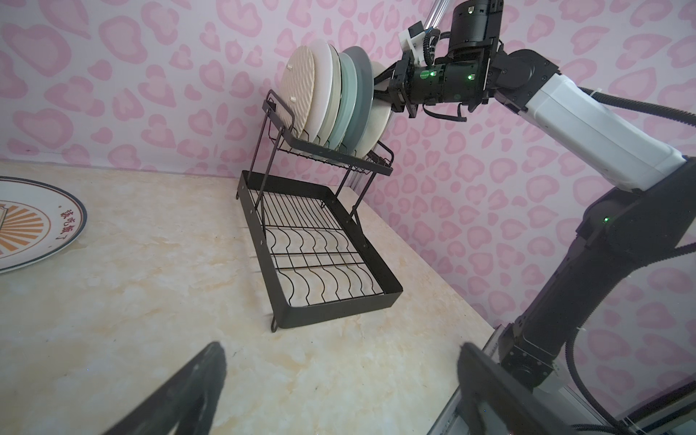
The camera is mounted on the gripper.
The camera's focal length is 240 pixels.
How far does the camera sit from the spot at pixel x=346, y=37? about 72.3 centimeters
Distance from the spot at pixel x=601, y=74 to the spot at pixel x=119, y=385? about 107.1 centimeters
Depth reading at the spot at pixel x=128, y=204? about 47.6 centimeters
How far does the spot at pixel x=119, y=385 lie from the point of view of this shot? about 27.3 centimeters
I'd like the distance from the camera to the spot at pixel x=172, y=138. about 60.0 centimeters
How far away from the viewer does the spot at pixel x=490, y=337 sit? about 66.4 centimeters
